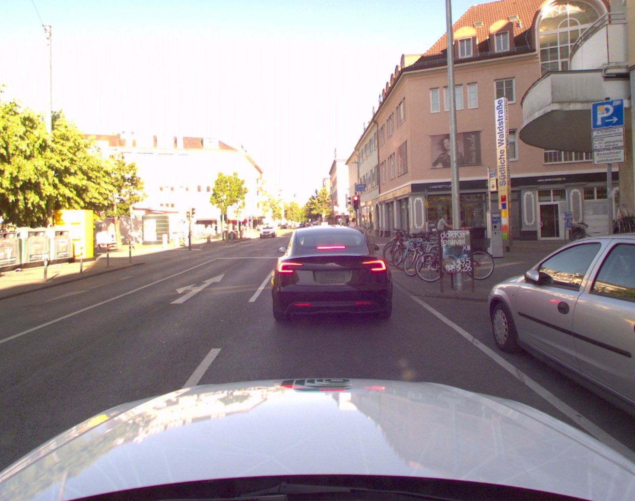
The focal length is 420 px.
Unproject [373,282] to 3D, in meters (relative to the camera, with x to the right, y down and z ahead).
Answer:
(0.77, 0.42, 5.93)

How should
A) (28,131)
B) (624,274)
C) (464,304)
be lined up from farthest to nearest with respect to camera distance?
(28,131), (464,304), (624,274)

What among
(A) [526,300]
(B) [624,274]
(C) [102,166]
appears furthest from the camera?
(C) [102,166]

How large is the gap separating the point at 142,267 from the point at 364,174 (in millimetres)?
36474

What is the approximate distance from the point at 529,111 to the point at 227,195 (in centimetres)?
3667

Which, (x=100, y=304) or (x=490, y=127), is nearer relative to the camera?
(x=100, y=304)

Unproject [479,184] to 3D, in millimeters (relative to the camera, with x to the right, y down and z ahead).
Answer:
(9953, -4117, 25804)

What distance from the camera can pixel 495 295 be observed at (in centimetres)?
509

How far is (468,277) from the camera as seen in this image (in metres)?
10.6

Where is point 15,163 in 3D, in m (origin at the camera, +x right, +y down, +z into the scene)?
(-11.74, -3.35, 15.83)

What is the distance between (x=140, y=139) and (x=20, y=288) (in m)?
73.8

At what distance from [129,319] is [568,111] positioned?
9.74m

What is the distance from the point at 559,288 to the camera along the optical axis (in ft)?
12.3

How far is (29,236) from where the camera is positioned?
15994 mm

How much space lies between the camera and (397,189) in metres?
31.4

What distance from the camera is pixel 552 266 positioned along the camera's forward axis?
4006 mm

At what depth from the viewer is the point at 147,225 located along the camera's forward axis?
3646cm

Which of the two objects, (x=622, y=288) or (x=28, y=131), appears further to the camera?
(x=28, y=131)

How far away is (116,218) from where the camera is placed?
33.8 meters

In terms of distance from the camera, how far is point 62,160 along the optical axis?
61.4 feet

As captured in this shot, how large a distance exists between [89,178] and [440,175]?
2072cm

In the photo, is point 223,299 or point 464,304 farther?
point 223,299

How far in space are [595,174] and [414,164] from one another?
10058mm
